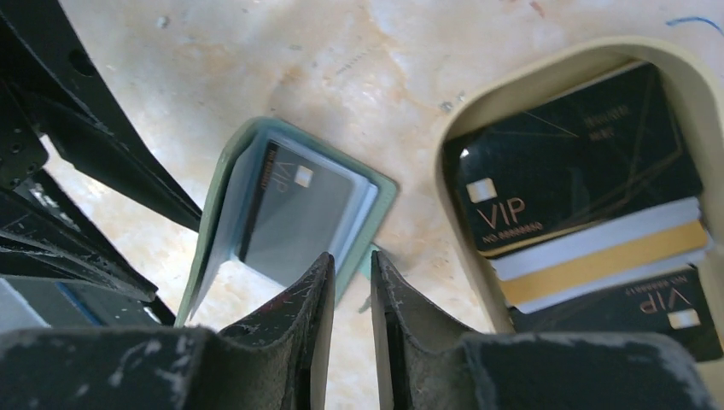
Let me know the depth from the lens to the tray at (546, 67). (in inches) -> 6.3 inches
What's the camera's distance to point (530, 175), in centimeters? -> 15.8 centimeters
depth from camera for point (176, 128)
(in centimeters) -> 23.5 centimeters
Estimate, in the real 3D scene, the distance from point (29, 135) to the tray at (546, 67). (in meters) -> 0.226 meters
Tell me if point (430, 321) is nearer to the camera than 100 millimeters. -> yes
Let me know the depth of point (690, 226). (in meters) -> 0.150 meters
